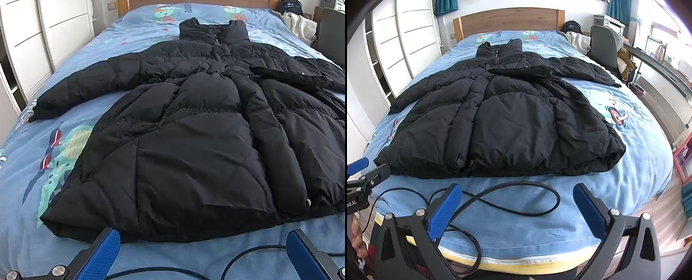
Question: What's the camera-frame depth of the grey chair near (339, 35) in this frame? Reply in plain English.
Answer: Somewhere near 90.4 cm.

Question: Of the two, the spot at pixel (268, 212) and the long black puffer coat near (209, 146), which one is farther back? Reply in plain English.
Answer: The long black puffer coat near (209, 146) is deeper.

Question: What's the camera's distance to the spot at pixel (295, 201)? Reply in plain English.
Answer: About 16.8 cm.

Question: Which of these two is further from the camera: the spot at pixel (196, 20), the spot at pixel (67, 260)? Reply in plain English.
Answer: That would be the spot at pixel (196, 20).

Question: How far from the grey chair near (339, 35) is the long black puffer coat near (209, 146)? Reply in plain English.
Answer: About 158.1 cm, straight-line.

